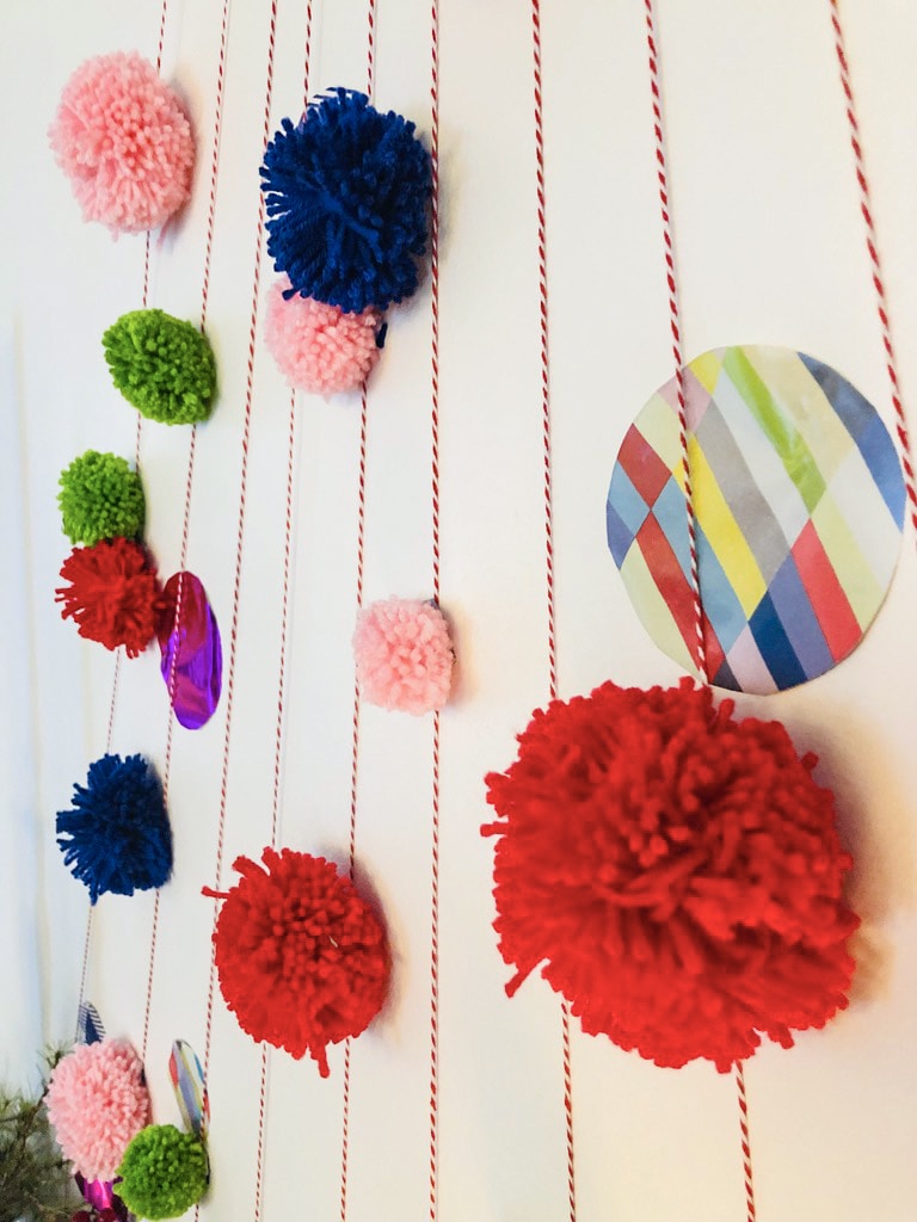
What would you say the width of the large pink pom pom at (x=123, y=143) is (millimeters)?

That'd be about 72 mm.

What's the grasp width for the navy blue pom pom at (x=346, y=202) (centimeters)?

Close to 7.1 cm.

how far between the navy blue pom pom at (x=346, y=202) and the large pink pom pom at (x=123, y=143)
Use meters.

0.164 m

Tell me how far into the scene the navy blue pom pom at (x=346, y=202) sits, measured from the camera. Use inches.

The navy blue pom pom at (x=346, y=202) sits about 17.4 in away.

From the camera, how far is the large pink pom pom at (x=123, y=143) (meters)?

The large pink pom pom at (x=123, y=143) sits about 0.561 m away.

